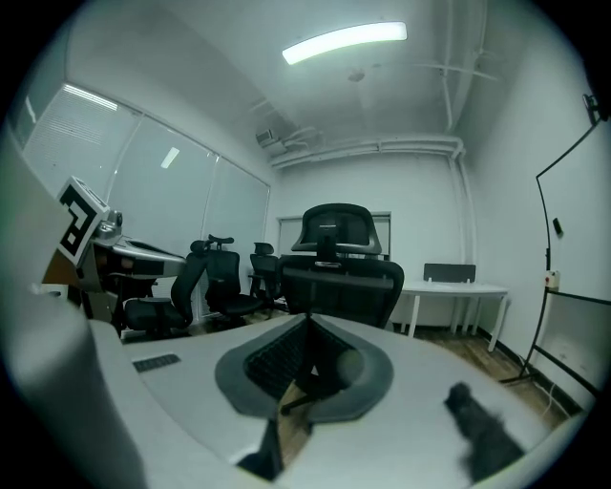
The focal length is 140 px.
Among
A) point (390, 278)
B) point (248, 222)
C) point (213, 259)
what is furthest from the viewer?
point (248, 222)

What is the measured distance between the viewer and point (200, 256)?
1249 mm

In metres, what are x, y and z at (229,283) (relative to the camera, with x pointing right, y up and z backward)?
(-1.029, -0.518, -1.741)

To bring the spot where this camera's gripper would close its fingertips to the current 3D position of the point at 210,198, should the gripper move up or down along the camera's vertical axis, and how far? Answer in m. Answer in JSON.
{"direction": "up", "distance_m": 0.728}

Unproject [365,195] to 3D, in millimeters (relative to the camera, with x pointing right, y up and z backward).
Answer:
(1002, 847, -2336)

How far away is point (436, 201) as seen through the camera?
179.6 cm

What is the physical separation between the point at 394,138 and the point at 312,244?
245.1 cm

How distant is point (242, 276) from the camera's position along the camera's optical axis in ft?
7.766

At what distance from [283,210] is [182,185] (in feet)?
6.361

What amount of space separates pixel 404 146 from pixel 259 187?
2.703 m

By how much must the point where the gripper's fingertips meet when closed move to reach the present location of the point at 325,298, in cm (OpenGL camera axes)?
(7.7, -16.4, -44.5)

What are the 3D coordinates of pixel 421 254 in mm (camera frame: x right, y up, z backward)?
(1718, -157, -1842)

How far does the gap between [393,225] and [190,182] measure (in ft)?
9.999

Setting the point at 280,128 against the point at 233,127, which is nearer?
the point at 233,127

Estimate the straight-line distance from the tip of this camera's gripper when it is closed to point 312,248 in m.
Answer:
0.404

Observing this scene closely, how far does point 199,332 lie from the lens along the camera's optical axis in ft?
4.602

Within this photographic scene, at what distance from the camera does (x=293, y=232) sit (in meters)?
3.035

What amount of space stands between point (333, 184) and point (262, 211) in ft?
4.892

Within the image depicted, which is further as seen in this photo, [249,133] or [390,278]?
[249,133]

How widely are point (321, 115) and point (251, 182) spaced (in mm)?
1853

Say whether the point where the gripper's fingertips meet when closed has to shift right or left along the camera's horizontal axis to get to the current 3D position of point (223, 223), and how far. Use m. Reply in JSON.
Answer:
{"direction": "left", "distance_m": 1.302}

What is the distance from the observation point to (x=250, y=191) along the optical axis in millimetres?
2477

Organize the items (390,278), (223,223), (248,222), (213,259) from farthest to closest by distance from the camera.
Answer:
1. (248,222)
2. (223,223)
3. (213,259)
4. (390,278)

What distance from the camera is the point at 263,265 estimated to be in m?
2.102

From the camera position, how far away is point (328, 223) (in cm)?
52.3

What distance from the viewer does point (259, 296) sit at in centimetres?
214.5
